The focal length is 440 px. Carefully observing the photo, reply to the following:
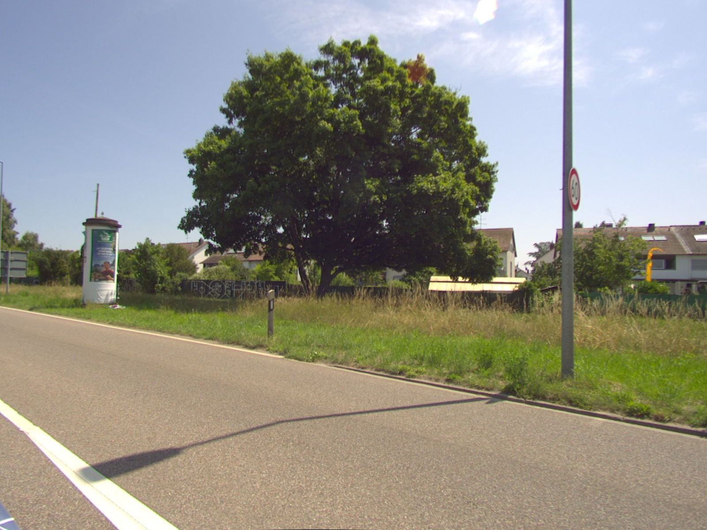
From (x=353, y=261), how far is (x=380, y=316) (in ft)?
49.4

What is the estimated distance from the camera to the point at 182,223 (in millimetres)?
25351

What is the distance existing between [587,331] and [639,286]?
3275 cm

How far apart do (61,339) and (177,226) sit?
641 inches

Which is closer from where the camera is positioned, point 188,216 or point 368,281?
point 188,216

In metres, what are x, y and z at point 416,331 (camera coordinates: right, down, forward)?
(1.55, 1.62, 11.16)

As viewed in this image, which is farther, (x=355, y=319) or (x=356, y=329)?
(x=355, y=319)

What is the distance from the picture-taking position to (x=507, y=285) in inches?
1240

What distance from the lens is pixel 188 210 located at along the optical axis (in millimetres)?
25005

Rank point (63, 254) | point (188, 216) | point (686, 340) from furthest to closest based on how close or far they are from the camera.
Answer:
point (63, 254)
point (188, 216)
point (686, 340)

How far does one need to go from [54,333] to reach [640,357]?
1350cm

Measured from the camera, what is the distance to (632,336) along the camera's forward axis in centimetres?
906

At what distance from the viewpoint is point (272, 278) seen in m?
40.0

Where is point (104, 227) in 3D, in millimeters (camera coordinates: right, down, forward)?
(-11542, -1705, 19645)

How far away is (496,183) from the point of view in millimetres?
26862

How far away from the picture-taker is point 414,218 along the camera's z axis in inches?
807

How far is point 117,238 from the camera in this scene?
67.0ft

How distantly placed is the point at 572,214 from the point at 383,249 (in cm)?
2124

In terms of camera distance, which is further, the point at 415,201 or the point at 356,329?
the point at 415,201

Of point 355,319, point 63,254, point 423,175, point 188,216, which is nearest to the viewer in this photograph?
point 355,319

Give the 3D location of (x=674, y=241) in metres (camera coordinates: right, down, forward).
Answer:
(38.43, -2.70, 56.16)

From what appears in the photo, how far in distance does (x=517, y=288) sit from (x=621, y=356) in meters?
24.0

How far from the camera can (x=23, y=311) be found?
18.8m
